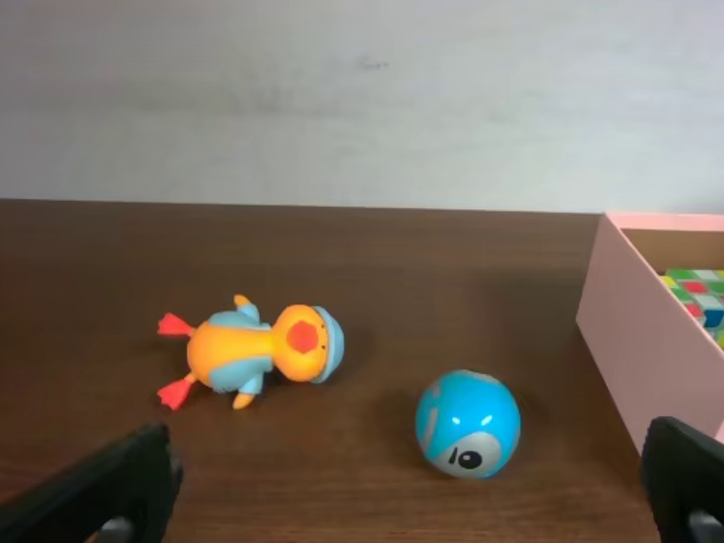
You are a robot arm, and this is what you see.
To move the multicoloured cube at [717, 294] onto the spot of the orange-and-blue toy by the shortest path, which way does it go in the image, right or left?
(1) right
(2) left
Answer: 2
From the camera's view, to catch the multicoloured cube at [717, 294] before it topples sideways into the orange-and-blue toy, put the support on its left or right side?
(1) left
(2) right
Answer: 1
